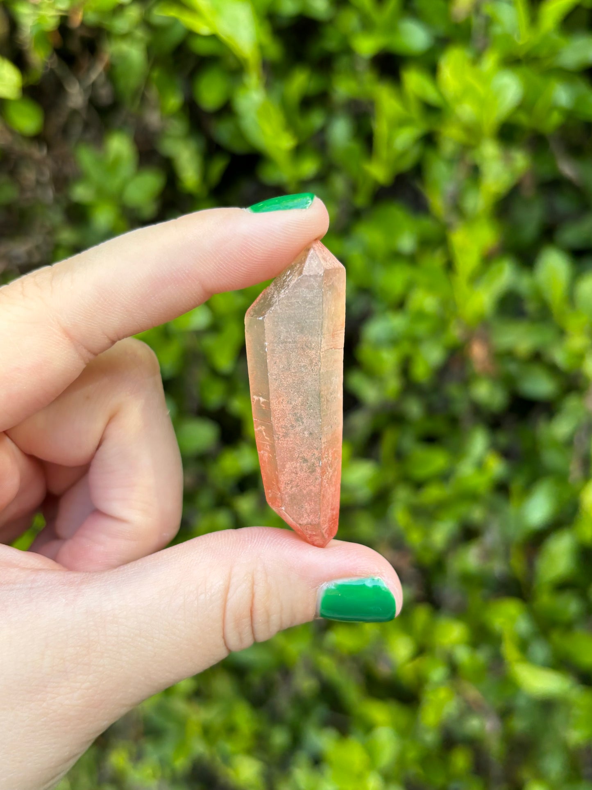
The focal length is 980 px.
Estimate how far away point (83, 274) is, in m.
0.185
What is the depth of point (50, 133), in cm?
22.9
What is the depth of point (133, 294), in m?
0.189
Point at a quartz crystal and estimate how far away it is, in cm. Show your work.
Pixel: (299, 391)
Opposite edges: (299, 256), (304, 538)
Apparent size = sqrt((304 - 299)^2 + (538 - 256)^2) = 282 px
Physical size: about 5.2 cm
Depth = focal length * physical size / apparent size = 980 * 5.2 / 282 = 18.1 cm
